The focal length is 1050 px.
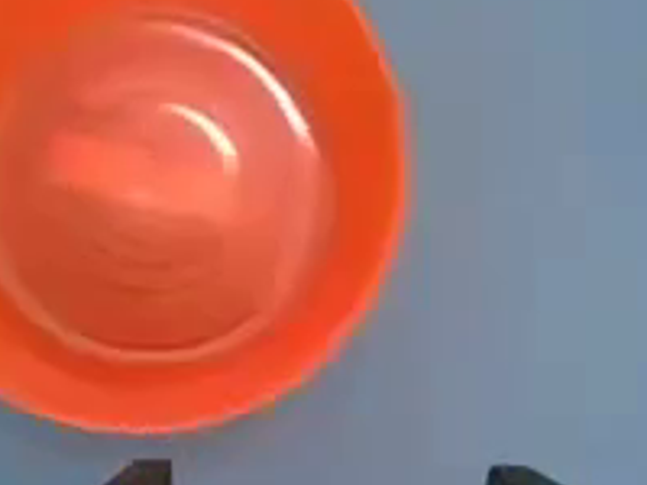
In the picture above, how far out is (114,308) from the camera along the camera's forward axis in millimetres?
252

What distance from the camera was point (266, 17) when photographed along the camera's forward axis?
25.3 cm

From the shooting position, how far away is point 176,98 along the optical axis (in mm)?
260

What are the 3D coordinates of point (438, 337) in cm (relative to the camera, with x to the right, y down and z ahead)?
(2.9, 2.5, 27.4)

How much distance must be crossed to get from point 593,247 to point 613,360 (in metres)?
0.030

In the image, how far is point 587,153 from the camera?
282 mm

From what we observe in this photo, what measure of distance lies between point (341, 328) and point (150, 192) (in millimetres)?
63

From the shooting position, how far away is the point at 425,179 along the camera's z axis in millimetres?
277

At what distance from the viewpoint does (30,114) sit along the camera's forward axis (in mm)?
254

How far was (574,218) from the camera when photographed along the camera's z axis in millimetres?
281

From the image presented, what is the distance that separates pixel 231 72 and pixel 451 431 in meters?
0.108

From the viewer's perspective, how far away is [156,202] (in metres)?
0.257

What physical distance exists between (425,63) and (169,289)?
0.090 metres

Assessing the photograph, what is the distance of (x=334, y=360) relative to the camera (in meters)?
0.271

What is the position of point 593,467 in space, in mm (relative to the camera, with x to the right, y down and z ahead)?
(70, 59, 277)

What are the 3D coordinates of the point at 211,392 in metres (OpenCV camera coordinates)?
(-0.026, 0.035, 0.237)
